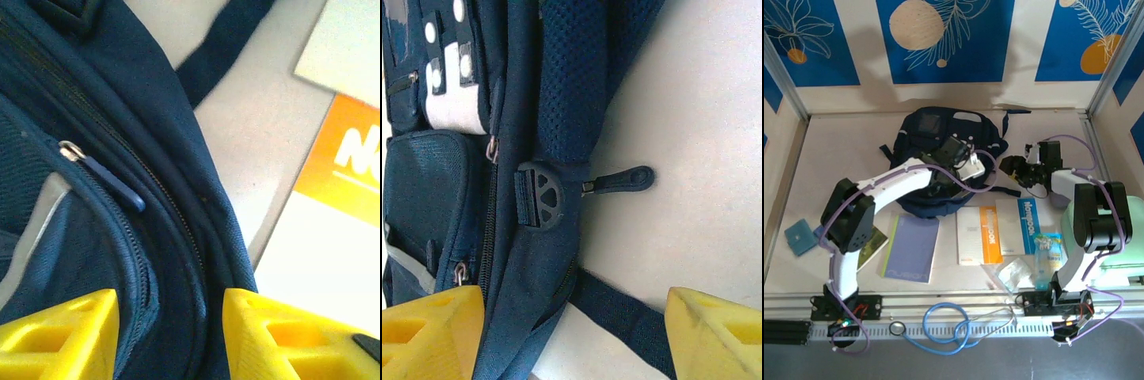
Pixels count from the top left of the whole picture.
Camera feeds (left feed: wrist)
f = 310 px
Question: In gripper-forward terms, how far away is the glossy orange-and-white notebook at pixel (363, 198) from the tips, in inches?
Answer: Close to 3.0 inches.

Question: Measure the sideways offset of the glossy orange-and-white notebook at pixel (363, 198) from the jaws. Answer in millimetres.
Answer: Roughly 102 millimetres right for the glossy orange-and-white notebook at pixel (363, 198).

